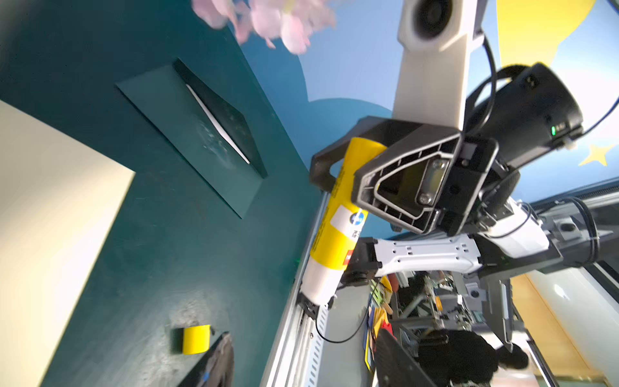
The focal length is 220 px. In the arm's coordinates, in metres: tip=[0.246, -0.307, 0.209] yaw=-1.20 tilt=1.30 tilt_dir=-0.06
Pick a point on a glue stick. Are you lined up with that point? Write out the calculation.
Glue stick: at (336, 231)
Spot straight below the gripper: (115, 350)
Gap right in the picture ≈ 0.014 m
Gap up in the picture ≈ 0.049 m
Picture right, in the arm's axes = (cos(yaw), sin(yaw)) = (cos(-1.20), sin(-1.20)) = (0.362, -0.932)
Picture up, in the arm's axes = (-sin(yaw), cos(yaw)) = (0.932, 0.362)
Move = gap right × picture right + gap up × picture up = 0.014 × (0.362, -0.932) + 0.049 × (0.932, 0.362) = (0.051, 0.005) m
New position = tip + move = (0.246, -0.307) + (0.051, 0.005) = (0.297, -0.302) m
Length of the move = √(0.051² + 0.005²) = 0.051 m
Lined up (within 0.02 m)? 0.051 ≥ 0.02, so no
